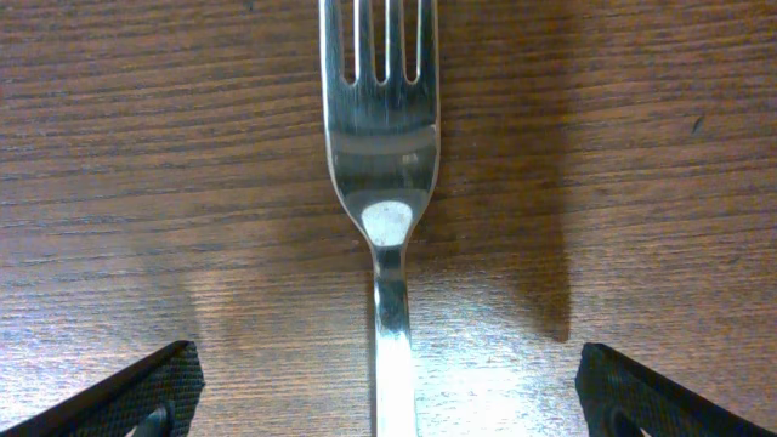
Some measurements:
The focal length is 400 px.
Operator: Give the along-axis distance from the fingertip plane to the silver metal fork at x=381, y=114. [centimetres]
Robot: 1.6 centimetres
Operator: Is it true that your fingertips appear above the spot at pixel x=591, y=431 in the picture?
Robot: yes
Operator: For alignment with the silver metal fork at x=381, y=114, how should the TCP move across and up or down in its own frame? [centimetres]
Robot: left by 0.1 centimetres; up by 5.6 centimetres
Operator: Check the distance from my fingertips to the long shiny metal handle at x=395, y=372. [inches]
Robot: 0.4 inches
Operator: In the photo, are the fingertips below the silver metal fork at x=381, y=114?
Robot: yes
